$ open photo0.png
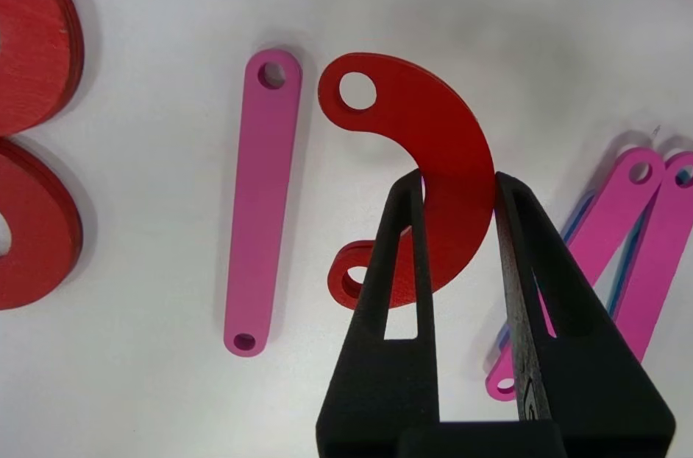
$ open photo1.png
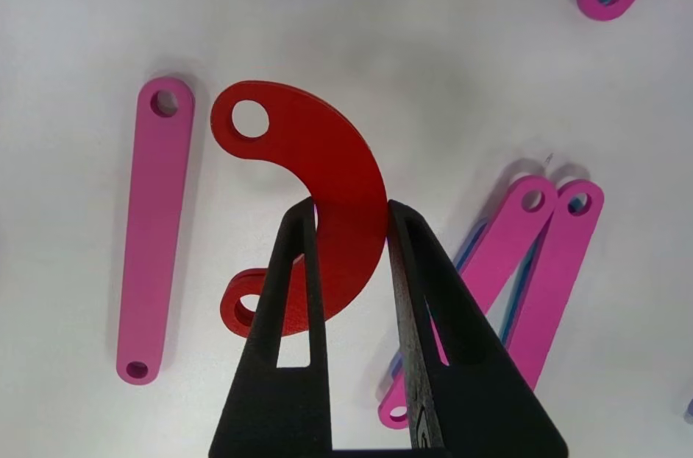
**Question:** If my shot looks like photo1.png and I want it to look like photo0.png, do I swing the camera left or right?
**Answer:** left

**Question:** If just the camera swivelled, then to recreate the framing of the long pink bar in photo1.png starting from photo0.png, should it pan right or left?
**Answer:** right

